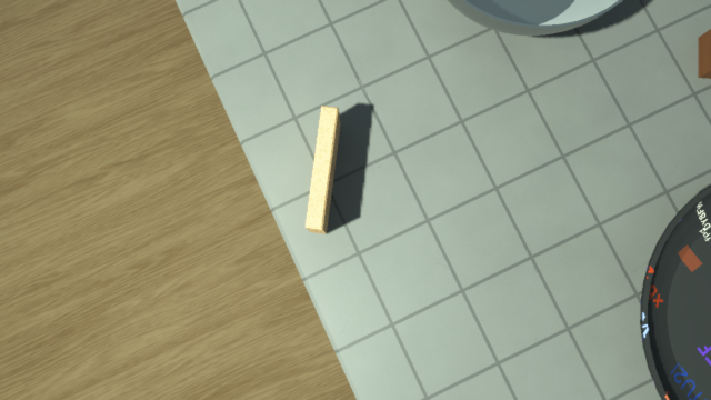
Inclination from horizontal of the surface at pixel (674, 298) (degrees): 1
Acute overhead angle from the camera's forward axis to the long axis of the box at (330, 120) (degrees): 8
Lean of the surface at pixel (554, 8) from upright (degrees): 89
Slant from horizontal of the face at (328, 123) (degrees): 1
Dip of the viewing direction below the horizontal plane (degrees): 82
